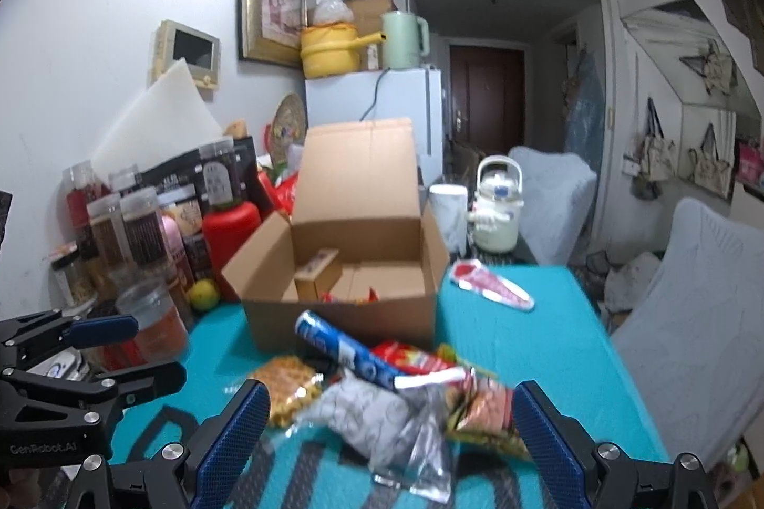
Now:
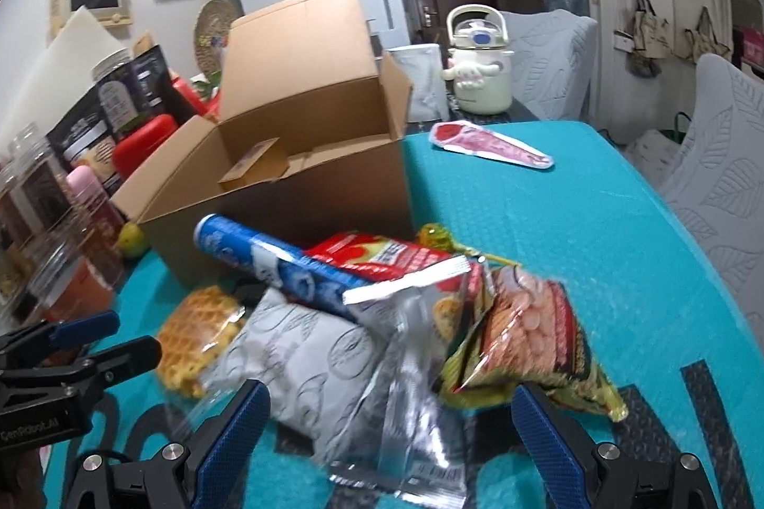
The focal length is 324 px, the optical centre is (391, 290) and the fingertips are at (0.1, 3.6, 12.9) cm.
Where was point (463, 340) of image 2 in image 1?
[457, 410]
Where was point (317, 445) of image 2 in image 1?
[372, 458]
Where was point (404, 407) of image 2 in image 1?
[425, 439]
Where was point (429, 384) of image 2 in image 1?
[440, 428]
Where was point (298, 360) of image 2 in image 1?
[369, 411]
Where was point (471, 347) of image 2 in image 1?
[461, 413]
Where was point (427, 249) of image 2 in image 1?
[441, 359]
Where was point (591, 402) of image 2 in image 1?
[523, 452]
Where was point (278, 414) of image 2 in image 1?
[352, 438]
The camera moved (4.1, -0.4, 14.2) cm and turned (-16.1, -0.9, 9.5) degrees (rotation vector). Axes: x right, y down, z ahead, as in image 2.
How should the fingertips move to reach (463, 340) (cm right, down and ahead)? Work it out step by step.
In image 1: (457, 410)
Lens distortion: too large to triangulate
Depth by eye ~ 13.3 cm
Right of the camera = (x - centre x) * depth / focal length = (463 - 391) * 13.3 / 324 = 3.0 cm
Down from the camera = (y - centre y) * depth / focal length = (340 - 290) * 13.3 / 324 = 2.1 cm
From the fingertips = (right, down, depth) - fingertips = (3.0, 2.1, 13.3) - (0.1, 3.6, 12.9) = (2.9, -1.5, 0.4) cm
Is that point where the fingertips would close? maybe
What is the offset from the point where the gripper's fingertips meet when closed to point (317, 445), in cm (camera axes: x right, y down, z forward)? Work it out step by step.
In image 1: (372, 458)
Lens distortion: too large to triangulate
Depth by eye ~ 13.6 cm
Right of the camera ~ -3.4 cm
Down from the camera ~ 7.2 cm
From the fingertips = (right, down, depth) - fingertips = (-3.4, 7.2, 13.6) - (0.1, 3.6, 12.9) = (-3.5, 3.6, 0.7) cm
Is that point where the fingertips would close? no
